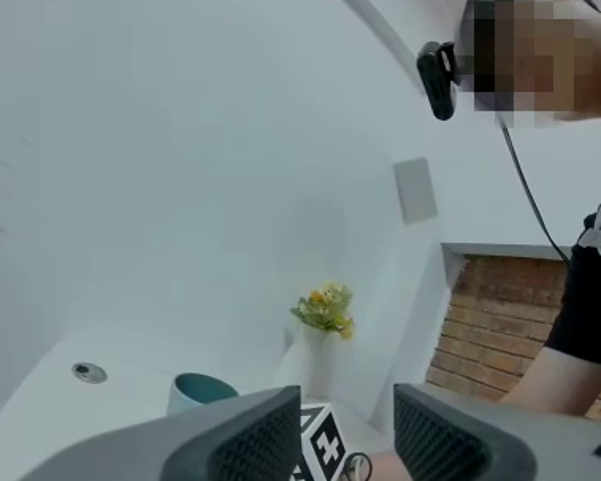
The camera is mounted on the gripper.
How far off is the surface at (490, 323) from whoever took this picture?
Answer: 23.0 in.
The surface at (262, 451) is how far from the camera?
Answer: 2.4 in.
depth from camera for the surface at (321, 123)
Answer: 27.1 in.
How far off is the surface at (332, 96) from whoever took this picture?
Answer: 27.9 in.
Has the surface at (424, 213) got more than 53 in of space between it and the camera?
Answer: No.
